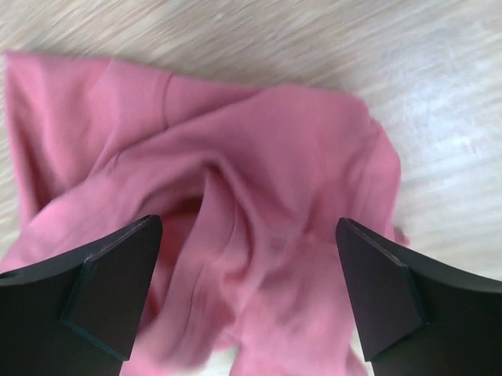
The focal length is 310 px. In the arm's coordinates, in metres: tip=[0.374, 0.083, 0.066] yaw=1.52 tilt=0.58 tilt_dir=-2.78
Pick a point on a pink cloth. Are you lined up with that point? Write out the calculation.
Pink cloth: pixel (249, 172)
Where the gripper would land: (246, 224)
Error right in the image: about -0.001 m
Error up in the image: about 0.023 m
Image right, in the arm's axes = (cos(yaw), sin(yaw)) = (cos(1.52), sin(1.52)) = (0.051, 0.999)
Image up, in the arm's axes = (-sin(yaw), cos(yaw)) = (-0.999, 0.051)
Move = error right * image right + error up * image up = -0.001 * (0.051, 0.999) + 0.023 * (-0.999, 0.051) = (-0.023, 0.000) m
Goal = tip + move = (0.374, 0.083) + (-0.023, 0.000) = (0.351, 0.083) m
Distance to move = sqrt((-0.023)^2 + 0.000^2) = 0.023 m
Lined up (within 0.02 m)? 0.023 >= 0.02, so no
